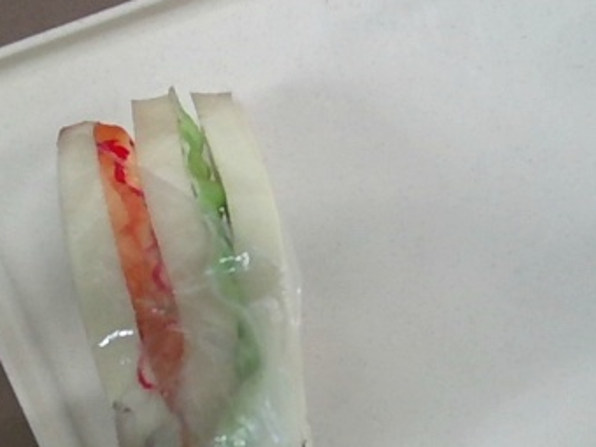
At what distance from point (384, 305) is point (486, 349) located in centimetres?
4.4

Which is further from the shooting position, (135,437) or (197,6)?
(197,6)

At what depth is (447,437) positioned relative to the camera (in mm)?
265

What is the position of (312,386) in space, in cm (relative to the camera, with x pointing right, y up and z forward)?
(0.5, -6.2, 25.7)

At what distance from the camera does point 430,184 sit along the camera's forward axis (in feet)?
0.815

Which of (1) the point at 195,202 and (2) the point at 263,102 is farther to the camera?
(2) the point at 263,102

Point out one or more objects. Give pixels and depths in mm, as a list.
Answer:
- sandwich (184,344): 120 mm

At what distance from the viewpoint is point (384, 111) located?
0.797 ft

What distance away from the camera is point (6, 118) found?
23.4cm

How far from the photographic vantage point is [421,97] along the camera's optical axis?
243 millimetres

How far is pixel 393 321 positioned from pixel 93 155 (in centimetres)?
14.8

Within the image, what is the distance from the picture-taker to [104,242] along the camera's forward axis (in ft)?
0.420

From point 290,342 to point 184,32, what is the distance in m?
0.145

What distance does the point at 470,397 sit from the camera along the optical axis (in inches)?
10.36

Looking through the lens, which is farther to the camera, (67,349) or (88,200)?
(67,349)

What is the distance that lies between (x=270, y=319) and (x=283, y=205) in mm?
125

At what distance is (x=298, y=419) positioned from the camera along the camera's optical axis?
0.401ft

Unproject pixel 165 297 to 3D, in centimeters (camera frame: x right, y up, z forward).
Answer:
(-2.4, -1.3, 12.3)
